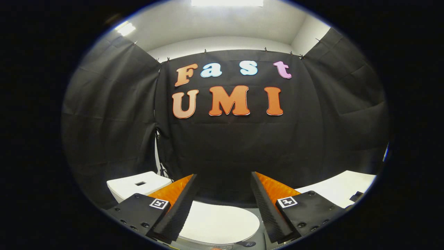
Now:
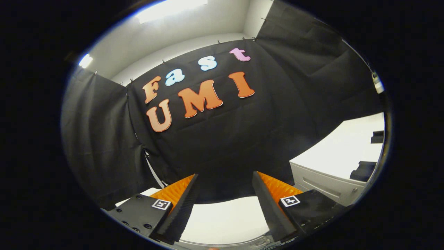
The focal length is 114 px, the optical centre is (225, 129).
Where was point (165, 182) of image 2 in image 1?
[164, 165]
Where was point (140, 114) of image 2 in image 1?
[165, 94]
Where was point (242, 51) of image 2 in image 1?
[286, 67]
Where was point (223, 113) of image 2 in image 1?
[246, 122]
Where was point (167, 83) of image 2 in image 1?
[202, 74]
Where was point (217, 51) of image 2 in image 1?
[261, 58]
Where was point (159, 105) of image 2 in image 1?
[188, 92]
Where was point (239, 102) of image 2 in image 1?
[264, 117]
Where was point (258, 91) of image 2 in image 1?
[286, 113]
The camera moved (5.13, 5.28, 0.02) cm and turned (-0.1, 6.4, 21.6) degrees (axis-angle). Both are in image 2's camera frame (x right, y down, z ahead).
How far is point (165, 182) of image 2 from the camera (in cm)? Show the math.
Match in image 1: (164, 165)
Lens distortion: too large to triangulate
Depth by eye ≈ 104.8 cm
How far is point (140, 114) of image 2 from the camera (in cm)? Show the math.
Match in image 1: (165, 94)
Lens distortion: too large to triangulate
Depth by eye ≈ 102.9 cm
